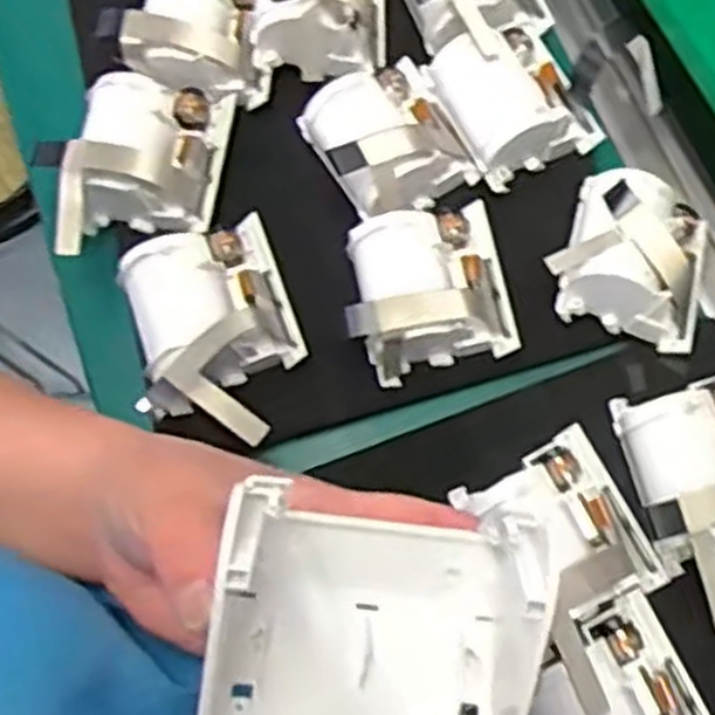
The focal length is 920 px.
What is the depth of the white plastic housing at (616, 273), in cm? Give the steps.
Edge pixels: (632, 167), (634, 337)
Physical size ≈ 8.2 cm
Apparent size = √((634 − 632)² + (337 − 167)²) = 170 px
Distance from the camera = focal length × physical size ÷ apparent size = 920 × 8.2 ÷ 170 = 44.4 cm
